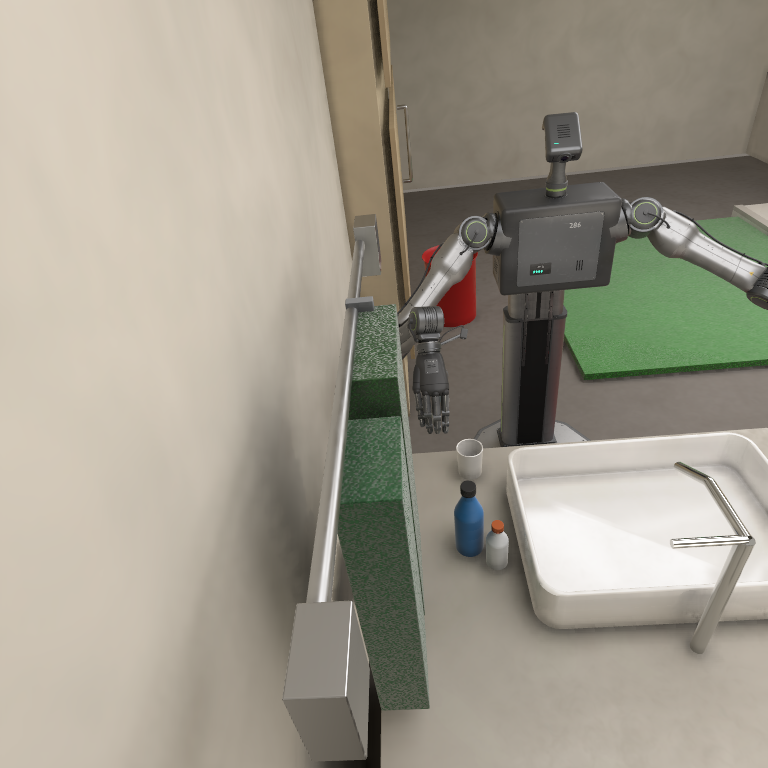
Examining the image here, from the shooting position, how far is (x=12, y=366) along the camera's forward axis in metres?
0.379

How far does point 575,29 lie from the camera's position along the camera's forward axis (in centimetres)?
565.6

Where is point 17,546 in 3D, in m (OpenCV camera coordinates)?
(-0.251, 0.111, 0.370)

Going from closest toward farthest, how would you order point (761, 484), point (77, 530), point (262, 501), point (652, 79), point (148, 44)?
point (77, 530) < point (148, 44) < point (262, 501) < point (761, 484) < point (652, 79)

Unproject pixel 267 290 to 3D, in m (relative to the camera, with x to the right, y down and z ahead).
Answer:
(-0.227, -0.182, 1.052)

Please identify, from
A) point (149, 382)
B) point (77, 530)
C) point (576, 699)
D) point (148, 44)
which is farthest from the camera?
point (576, 699)

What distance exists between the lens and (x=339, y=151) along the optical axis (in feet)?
7.503

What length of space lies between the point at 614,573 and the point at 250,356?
95.2cm

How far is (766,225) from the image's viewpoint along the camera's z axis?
443.1 cm

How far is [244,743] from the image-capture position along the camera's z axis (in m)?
0.745

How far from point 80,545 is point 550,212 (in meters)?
1.560

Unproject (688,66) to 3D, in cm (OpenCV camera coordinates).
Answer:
(330.1, -344.2, 584.6)

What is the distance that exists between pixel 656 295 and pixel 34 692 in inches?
164.97

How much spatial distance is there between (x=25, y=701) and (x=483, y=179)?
22.702ft

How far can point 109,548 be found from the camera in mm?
474

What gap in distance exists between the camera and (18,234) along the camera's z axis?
0.395 metres

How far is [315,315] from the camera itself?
1530 millimetres

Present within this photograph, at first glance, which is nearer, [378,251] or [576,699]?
[576,699]

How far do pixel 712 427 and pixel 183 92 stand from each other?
9.667 feet

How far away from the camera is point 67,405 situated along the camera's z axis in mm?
434

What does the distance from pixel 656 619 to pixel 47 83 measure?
132.3cm

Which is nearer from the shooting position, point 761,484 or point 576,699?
point 576,699

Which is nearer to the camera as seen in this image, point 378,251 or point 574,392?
point 378,251
